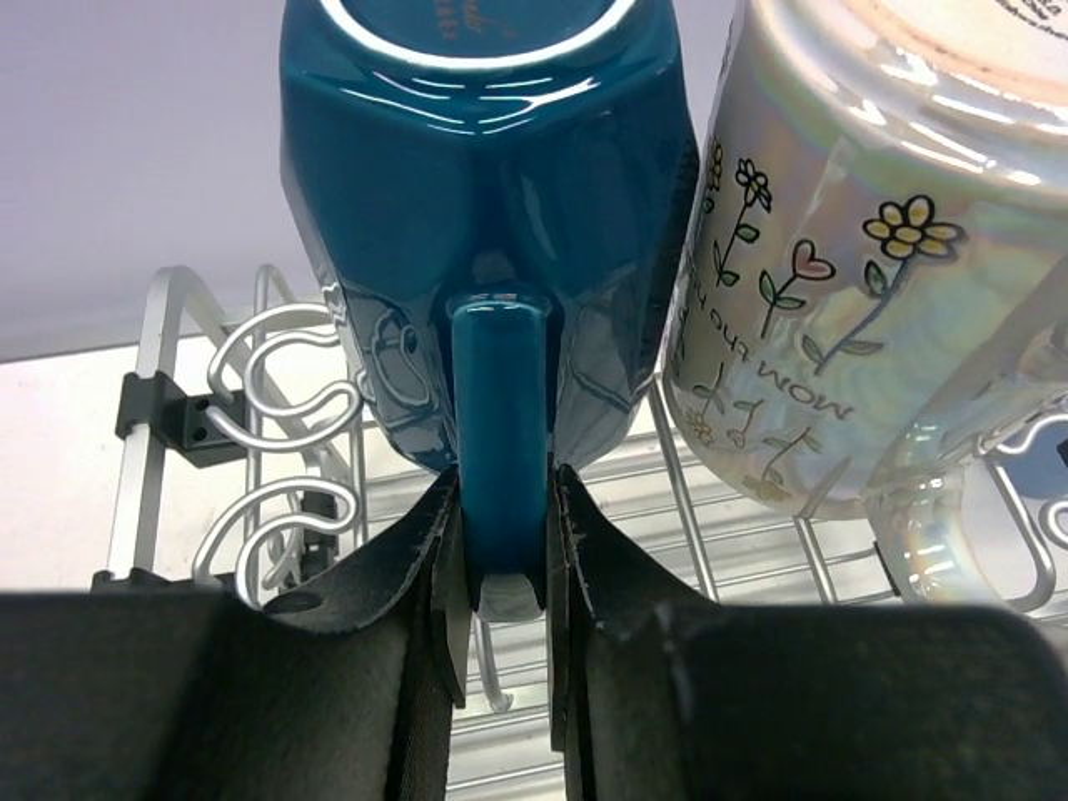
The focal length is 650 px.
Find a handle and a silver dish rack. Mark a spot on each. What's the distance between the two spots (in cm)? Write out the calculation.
Handle: at (498, 329), depth ≈ 10.5 cm
Silver dish rack: at (743, 554), depth ≈ 41.0 cm
Difference across the image ≈ 17.1 cm
Depth difference = 41.0 - 10.5 = 30.5 cm
Total distance = √(difference across the image² + depth difference²) = √(17.1² + 30.5²) = 35.0 cm
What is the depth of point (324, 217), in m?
0.103
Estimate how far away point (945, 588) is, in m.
0.140
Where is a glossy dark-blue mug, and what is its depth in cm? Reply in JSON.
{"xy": [491, 154], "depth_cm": 8.9}
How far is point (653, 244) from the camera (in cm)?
11.9
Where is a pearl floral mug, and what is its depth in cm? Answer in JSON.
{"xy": [870, 332], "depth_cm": 10.2}
